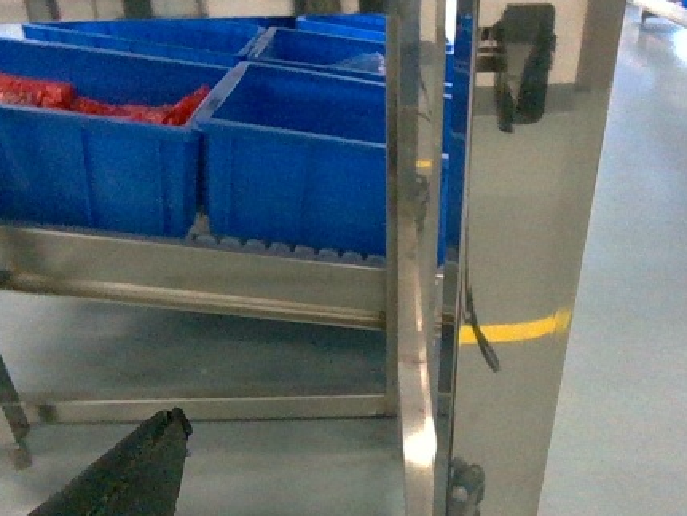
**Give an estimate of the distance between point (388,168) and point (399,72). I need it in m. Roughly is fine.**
About 0.12 m, straight-line.

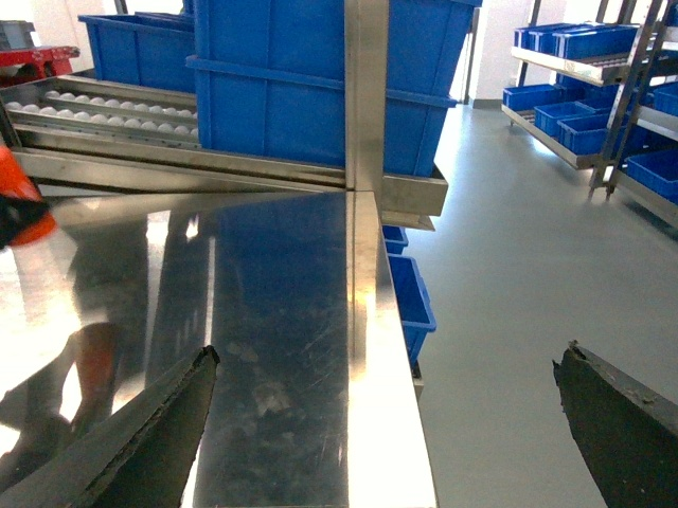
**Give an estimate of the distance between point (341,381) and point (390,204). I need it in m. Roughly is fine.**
About 0.51 m, straight-line.

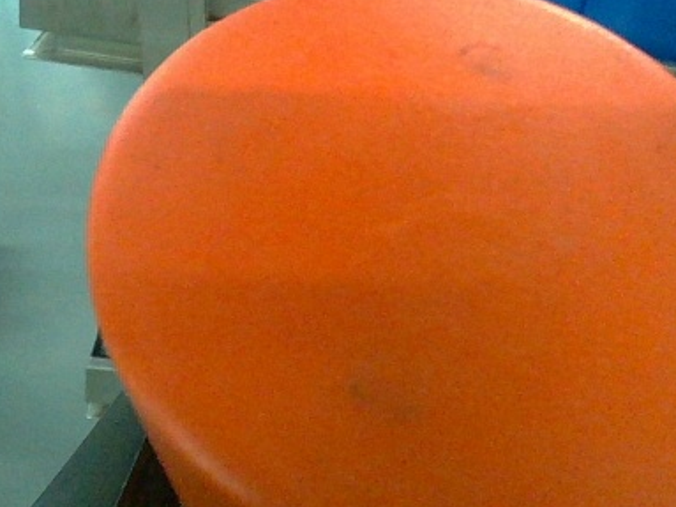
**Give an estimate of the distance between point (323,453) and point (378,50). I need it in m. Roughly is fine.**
About 0.04 m, straight-line.

